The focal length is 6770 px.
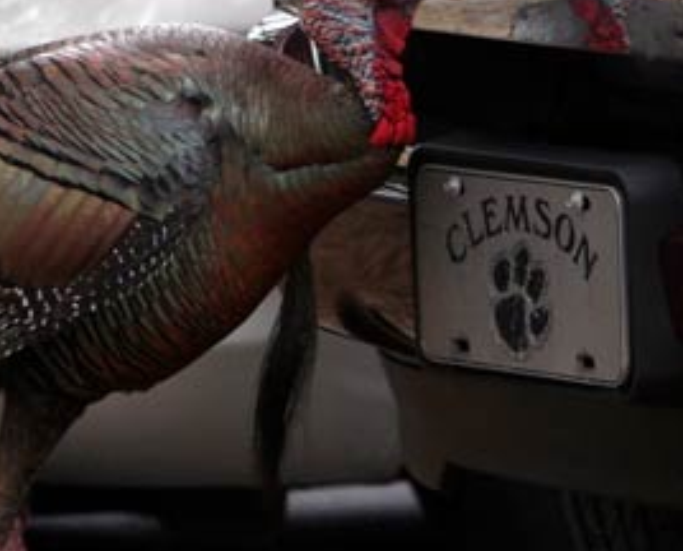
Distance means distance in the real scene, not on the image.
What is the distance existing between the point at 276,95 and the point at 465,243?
1.20ft

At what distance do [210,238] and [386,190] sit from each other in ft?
2.04

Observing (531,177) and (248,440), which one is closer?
(531,177)

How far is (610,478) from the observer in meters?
8.52

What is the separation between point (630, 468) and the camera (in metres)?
8.48

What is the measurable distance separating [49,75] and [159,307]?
0.34 m

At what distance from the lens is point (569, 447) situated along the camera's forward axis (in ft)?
28.0

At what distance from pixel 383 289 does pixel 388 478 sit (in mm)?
2214

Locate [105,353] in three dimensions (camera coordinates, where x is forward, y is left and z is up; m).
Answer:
(7.90, 0.28, -0.09)

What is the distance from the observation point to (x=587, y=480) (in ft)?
28.1

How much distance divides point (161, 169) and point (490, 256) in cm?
49

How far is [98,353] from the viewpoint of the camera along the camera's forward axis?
25.9 feet

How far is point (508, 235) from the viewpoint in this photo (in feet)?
26.3

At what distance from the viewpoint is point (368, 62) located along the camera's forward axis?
26.0ft

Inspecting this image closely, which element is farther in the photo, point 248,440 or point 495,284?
point 248,440

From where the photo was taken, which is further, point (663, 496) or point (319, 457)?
point (319, 457)

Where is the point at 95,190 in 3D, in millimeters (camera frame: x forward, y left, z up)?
(7790, 283, 98)

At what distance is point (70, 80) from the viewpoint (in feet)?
26.1

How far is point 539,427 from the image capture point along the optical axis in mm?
8577

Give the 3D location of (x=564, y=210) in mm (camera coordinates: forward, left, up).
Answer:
(7873, -259, 76)

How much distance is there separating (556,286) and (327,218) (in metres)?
0.28
